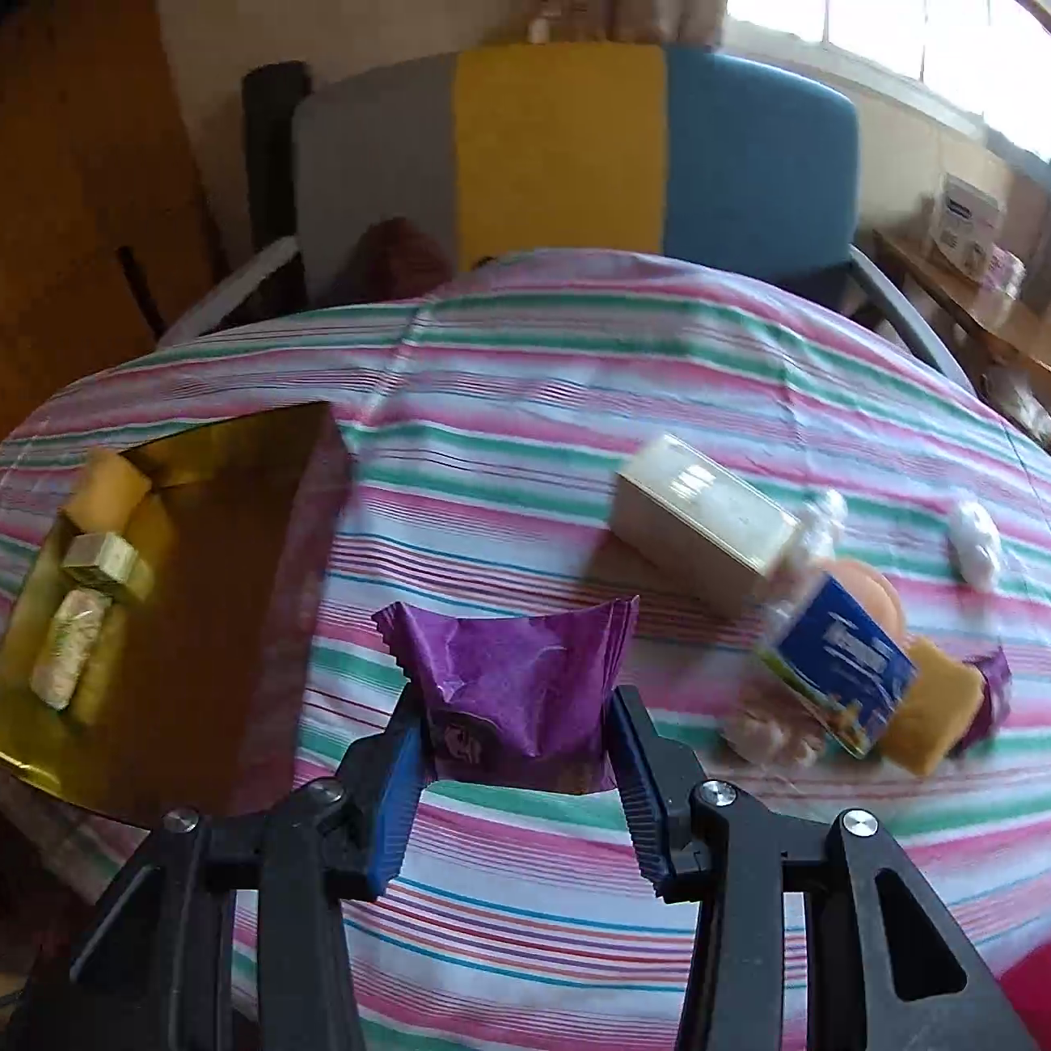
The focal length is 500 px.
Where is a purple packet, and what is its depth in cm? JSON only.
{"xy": [515, 691], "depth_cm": 10.1}
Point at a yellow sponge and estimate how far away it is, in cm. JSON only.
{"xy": [924, 739], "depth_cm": 18.3}
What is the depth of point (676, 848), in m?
0.07
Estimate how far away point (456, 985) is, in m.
0.17
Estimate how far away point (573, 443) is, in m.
0.36
